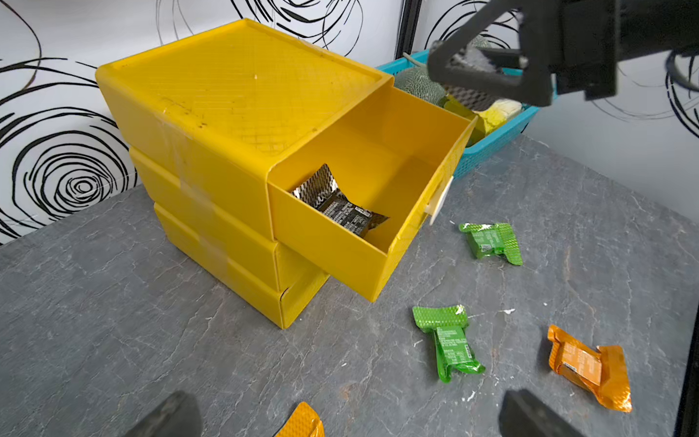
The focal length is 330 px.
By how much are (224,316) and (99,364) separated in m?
0.128

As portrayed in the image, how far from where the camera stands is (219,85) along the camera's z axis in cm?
29.1

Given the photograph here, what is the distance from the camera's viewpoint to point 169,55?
313 millimetres

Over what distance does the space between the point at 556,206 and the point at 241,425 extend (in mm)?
571

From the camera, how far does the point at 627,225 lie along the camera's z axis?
0.553 m

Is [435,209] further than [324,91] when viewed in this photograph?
No

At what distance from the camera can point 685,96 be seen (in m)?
0.558

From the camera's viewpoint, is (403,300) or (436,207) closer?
(436,207)

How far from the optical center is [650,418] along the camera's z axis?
1.167ft

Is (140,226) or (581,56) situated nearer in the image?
(581,56)

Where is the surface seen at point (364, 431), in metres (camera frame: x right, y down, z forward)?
(0.015, 0.199, 0.323)

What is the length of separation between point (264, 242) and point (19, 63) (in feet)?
1.245

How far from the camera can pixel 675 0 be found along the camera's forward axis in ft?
0.491

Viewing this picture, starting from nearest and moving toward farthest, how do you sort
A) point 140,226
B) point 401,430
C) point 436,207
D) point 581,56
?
1. point 581,56
2. point 436,207
3. point 401,430
4. point 140,226

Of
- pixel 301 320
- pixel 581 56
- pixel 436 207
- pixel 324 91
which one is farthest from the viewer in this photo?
pixel 301 320

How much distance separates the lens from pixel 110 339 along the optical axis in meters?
0.357

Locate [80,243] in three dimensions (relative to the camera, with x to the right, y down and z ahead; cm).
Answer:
(-36.0, 3.1, 43.3)

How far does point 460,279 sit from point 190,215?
34.8 cm

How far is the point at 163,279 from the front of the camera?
41.1cm

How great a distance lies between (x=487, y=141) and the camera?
0.490m

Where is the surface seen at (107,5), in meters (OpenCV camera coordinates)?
(-0.304, -0.251, 0.408)

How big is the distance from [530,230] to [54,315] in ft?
2.140

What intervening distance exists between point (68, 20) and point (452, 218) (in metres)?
0.567
